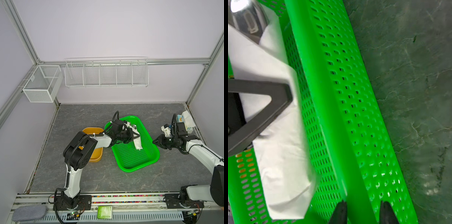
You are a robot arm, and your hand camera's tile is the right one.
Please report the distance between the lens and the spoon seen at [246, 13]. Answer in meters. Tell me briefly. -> From where the picture was taken, the spoon seen at [246, 13] is about 0.146 meters away.
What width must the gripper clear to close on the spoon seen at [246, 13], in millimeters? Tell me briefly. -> The spoon seen at [246, 13] is roughly 36 millimeters across.
